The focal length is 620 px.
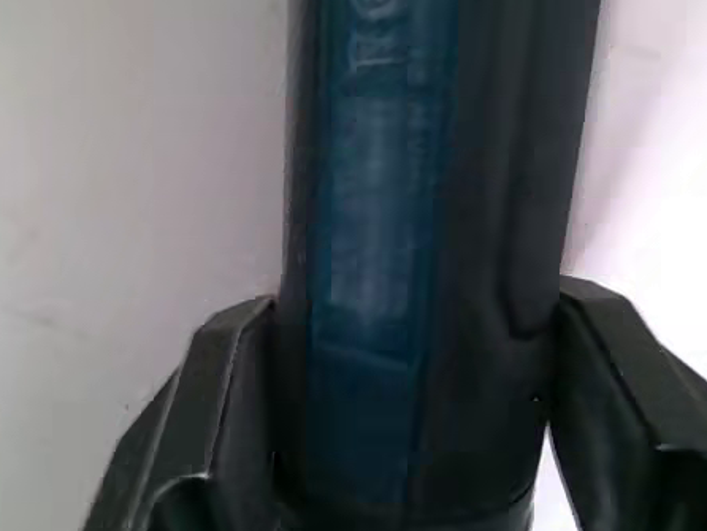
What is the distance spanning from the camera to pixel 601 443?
67 mm

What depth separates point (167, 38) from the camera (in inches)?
3.48

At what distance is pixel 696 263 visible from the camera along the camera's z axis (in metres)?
0.098

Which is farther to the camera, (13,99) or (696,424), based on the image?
(13,99)

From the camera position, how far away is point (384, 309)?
68mm

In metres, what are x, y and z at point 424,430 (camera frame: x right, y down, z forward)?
(0.008, 0.019, 0.071)

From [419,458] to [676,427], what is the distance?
0.028 m

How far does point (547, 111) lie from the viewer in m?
0.067

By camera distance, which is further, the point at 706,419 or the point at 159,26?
the point at 159,26

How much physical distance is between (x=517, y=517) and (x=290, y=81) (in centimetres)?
6.3

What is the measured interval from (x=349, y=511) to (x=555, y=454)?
29mm

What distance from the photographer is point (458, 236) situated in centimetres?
6.6

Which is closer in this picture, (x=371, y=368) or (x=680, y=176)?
(x=371, y=368)

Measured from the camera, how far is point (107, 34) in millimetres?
89

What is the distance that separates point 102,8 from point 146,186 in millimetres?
26

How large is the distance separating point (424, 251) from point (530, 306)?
1.6cm

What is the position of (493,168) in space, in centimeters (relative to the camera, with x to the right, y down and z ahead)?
(1.5, -1.0, 6.5)

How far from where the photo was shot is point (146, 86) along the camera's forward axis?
0.091 metres

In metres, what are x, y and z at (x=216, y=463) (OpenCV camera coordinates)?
(-0.014, 0.020, 0.061)

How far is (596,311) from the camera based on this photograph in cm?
7.4

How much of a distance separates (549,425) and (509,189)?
3.6 centimetres
